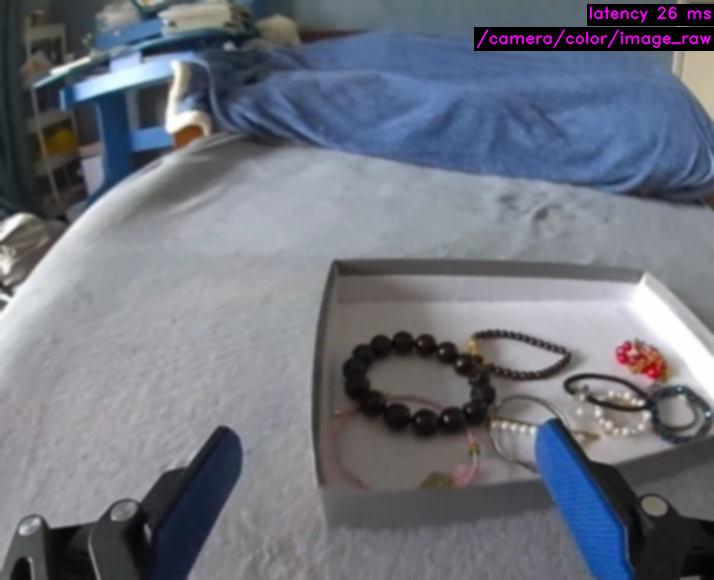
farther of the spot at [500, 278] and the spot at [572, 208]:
the spot at [572, 208]
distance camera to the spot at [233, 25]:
89.3 cm
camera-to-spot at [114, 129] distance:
138.0 cm
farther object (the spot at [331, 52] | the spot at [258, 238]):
the spot at [331, 52]
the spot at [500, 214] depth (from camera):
47.4 cm
